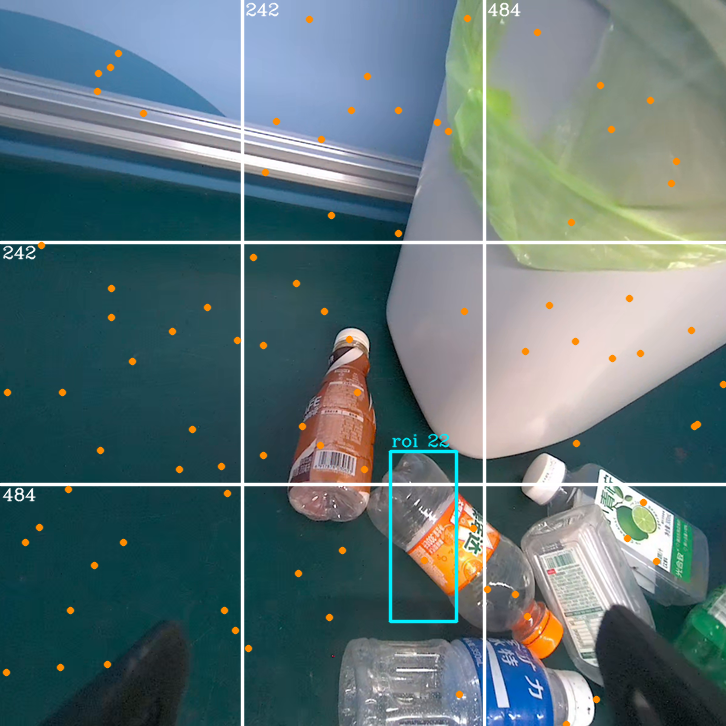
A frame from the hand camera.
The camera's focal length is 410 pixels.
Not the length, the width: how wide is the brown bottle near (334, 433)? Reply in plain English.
My estimate is 5.3cm.
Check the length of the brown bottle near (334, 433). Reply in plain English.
I'd guess 15.1cm.
